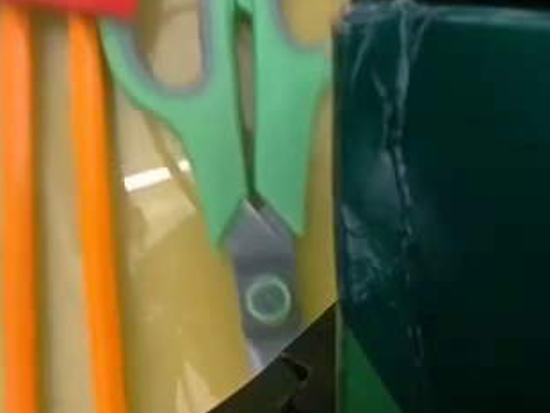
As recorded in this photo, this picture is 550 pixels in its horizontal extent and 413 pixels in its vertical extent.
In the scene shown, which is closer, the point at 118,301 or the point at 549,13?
the point at 549,13

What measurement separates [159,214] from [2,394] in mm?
57

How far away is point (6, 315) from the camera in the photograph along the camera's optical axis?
0.149 metres

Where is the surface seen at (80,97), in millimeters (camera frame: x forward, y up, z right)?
(148, 26, -46)

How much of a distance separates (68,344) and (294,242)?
0.199 ft

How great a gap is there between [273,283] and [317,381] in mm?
80

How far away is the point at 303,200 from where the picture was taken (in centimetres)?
14.9

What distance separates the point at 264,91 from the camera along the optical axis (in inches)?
5.83

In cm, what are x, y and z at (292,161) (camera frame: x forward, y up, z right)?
(14.9, 1.2, 0.5)

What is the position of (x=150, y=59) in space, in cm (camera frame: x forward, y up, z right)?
(15.4, 3.8, -3.1)

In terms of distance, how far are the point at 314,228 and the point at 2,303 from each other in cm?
7.6

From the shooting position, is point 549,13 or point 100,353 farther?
point 100,353

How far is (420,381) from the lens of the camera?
5.5 cm

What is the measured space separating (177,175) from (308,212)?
0.035 meters

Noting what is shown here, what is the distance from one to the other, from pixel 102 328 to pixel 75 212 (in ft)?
0.097

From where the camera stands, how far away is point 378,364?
2.23 inches

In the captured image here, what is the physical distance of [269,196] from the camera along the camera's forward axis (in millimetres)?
149

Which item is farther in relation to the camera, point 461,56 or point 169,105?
point 169,105

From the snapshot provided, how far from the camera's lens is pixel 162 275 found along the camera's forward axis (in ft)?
0.501

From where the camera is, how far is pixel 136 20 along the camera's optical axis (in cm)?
15.1

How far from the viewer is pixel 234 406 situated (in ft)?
0.209
